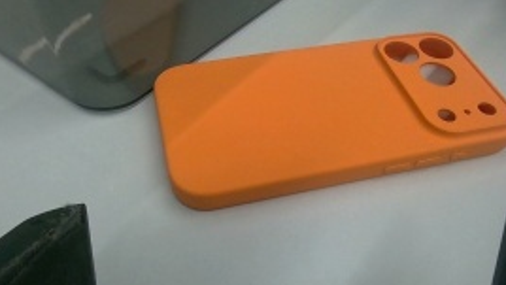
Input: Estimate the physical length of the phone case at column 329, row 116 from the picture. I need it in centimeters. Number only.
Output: 15
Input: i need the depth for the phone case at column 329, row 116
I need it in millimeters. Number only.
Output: 174
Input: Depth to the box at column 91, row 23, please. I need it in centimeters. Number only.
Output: 16
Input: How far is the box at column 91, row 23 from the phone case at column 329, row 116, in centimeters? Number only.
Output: 10
